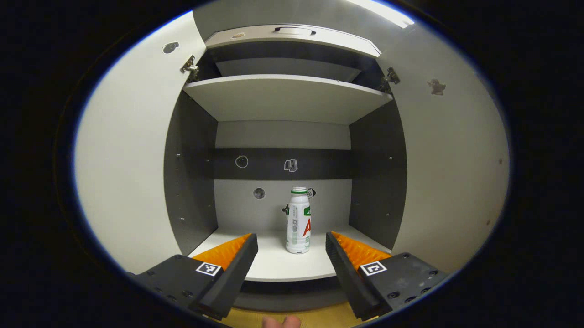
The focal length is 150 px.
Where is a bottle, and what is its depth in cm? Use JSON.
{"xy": [298, 220], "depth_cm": 32.4}
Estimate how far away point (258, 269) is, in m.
0.232
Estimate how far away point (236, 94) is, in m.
0.292
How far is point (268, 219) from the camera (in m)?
0.470
